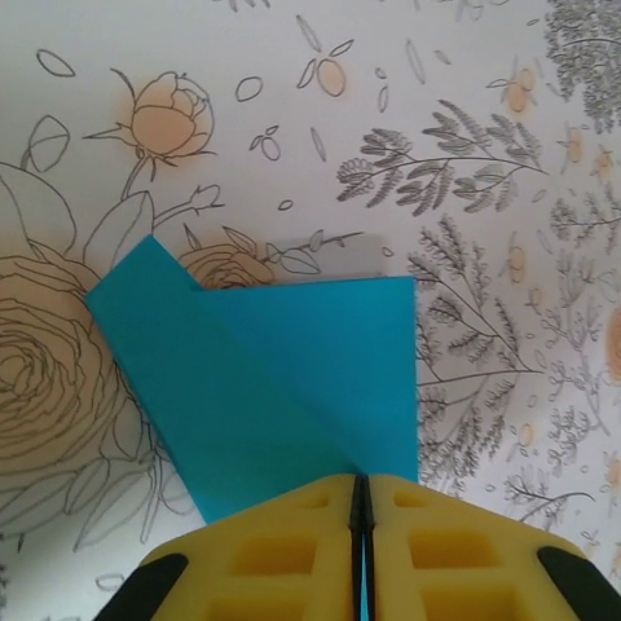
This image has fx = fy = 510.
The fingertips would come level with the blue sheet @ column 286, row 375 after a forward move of 1.2 in.
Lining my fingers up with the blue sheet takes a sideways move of 0.7 in left.
